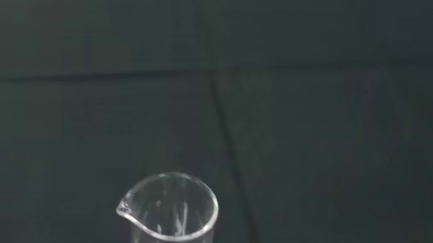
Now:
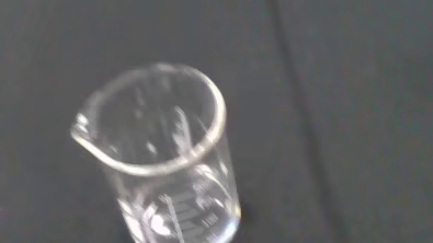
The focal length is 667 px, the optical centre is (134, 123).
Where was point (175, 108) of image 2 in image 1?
[184, 203]
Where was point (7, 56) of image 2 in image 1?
[30, 146]
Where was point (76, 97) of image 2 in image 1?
[86, 185]
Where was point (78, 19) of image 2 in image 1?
[85, 126]
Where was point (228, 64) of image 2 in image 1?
[197, 175]
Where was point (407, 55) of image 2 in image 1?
[316, 186]
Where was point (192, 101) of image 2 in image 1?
[197, 200]
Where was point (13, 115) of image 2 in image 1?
[38, 192]
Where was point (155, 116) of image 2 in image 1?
[167, 205]
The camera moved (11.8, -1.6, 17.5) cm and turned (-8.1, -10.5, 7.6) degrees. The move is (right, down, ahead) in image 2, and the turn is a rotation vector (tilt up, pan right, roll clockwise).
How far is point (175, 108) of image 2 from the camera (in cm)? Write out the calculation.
Match in image 1: (184, 203)
Lens distortion: small
Corrected for the turn = (184, 203) rotated by (8.1, 10.5, -7.6) degrees = (313, 94)
Shift in x = 313 - 175 = 138 px
Pixels from centre = 313 - 134 = 179 px
Depth = (focal length * move right - pixels from centre * move ahead) / shift = (667 * 11.8 - 179 * 17.5) / 138 = (7870.6 - 3132.5) / 138 = 4738.1 / 138 = 34.3 cm
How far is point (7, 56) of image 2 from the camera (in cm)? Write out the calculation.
Match in image 1: (30, 146)
Lens distortion: small
Corrected for the turn = (30, 146) rotated by (8.1, 10.5, -7.6) degrees = (150, 57)
Shift in x = 150 - 7 = 143 px
Pixels from centre = 150 - 134 = 16 px
Depth = (focal length * move right - pixels from centre * move ahead) / shift = (667 * 11.8 - 16 * 17.5) / 143 = (7870.6 - 280) / 143 = 7590.6 / 143 = 53.1 cm
